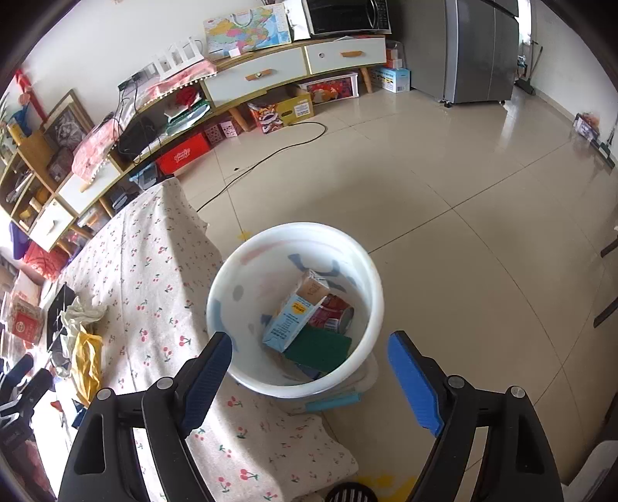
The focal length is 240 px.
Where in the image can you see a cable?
[270,155]

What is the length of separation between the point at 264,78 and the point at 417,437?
1374 millimetres

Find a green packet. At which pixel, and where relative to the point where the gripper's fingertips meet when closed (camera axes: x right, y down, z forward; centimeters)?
[321,348], offset (1.4, 7.2, 19.7)

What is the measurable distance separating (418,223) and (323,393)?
51.0 cm

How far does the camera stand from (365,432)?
404 mm

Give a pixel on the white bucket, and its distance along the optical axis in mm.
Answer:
(232, 270), 273 mm

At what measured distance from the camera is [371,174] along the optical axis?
0.731 m

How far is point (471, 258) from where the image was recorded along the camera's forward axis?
1.747 ft

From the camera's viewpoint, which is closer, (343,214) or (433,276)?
(433,276)

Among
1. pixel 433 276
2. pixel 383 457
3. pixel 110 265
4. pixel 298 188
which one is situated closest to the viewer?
pixel 110 265

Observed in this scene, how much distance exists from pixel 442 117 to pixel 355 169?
2.210 feet

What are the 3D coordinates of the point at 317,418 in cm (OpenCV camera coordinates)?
(1.1, 22.9, 32.2)

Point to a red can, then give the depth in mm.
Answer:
(334,313), 362 mm

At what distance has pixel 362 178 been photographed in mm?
728

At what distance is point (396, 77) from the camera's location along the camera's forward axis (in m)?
0.977

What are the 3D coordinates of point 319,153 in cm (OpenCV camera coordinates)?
(3.5, -45.5, 83.4)

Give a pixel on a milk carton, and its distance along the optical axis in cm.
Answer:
(297, 313), 31.4 cm

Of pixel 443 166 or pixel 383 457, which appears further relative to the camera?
pixel 443 166

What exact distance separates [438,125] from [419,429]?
3.872ft

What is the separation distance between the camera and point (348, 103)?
1.034 metres

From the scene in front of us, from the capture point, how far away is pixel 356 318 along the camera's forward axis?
0.373 m

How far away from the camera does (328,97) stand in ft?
3.406
